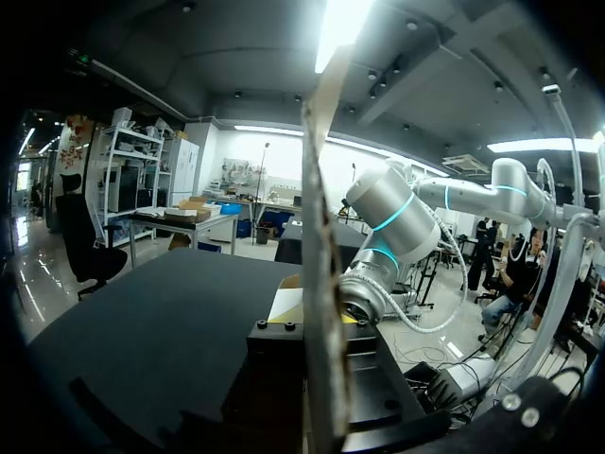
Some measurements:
How far from the camera would you say the spot at [236, 159] is? [meters] Tell me briefly.
Around 4.41 m.
Where along the depth axis is the spot at [162, 294], counting from the camera? [meters] Tell me briefly.
Depth: 0.37 m.
Does the spot at [262, 148] appear closer to the camera than the spot at [437, 190] in this picture? Answer yes or no.
No
How far is the spot at [437, 190] to the spot at [411, 119]? [meters] Answer in a sentence.
It comes to 4.36 m.
Could you figure out which of the spot at [359, 150] and the spot at [396, 122] is farther away? Answer in a sentence.
My answer is the spot at [359, 150].
Roughly how far is the spot at [262, 148] from the spot at [236, 159] in the actual scene? [meters] Answer in a sentence.
It's about 0.69 m.
